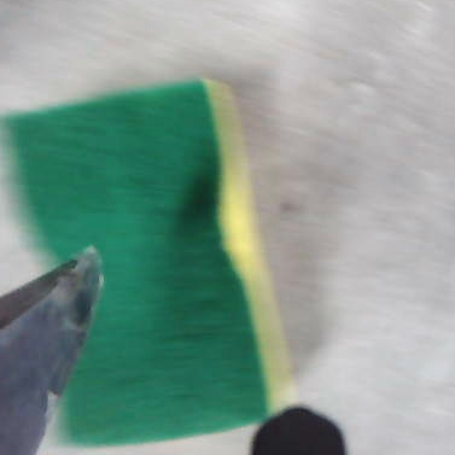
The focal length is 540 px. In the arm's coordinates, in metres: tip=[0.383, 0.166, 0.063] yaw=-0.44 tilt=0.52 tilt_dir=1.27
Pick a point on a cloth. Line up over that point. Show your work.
Cloth: pixel (147, 261)
Spot straight below the gripper: (299, 261)
Offset right in the picture ≈ -0.047 m
Offset up in the picture ≈ 0.000 m
Picture right, in the arm's axes = (cos(yaw), sin(yaw)) = (cos(-0.44), sin(-0.44)) = (0.905, -0.426)
Picture up, in the arm's axes = (-sin(yaw), cos(yaw)) = (0.426, 0.905)
Move = offset right × picture right + offset up × picture up = -0.047 × (0.905, -0.426) + 0.000 × (0.426, 0.905) = (-0.043, 0.020) m
Target = tip + move = (0.383, 0.166) + (-0.043, 0.020) = (0.340, 0.186) m
Distance to move = √((-0.043)² + 0.020²) = 0.047 m
Lined up to begin with (within 0.02 m)? 0.047 ≥ 0.02, so no
